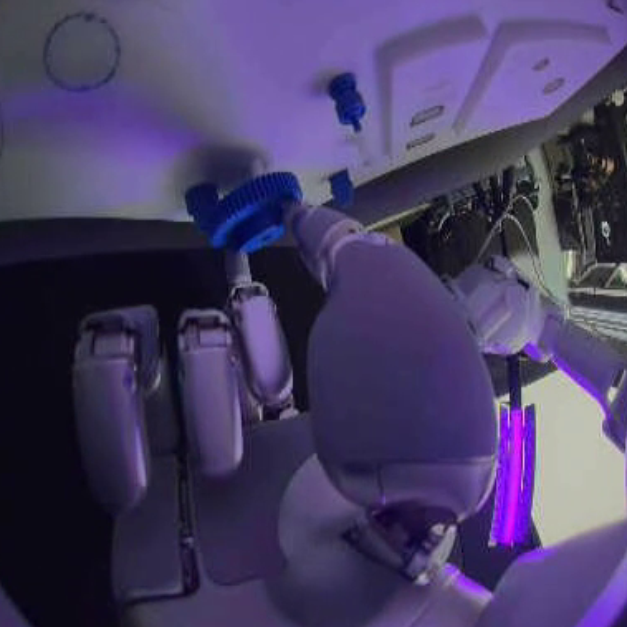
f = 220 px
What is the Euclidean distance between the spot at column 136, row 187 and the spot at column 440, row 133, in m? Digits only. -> 0.229
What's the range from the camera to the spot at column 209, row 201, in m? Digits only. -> 0.123
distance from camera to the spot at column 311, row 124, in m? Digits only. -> 0.109
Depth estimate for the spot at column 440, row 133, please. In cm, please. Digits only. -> 14.9
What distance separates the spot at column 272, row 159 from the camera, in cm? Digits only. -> 13.0
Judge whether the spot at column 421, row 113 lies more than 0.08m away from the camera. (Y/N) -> Y
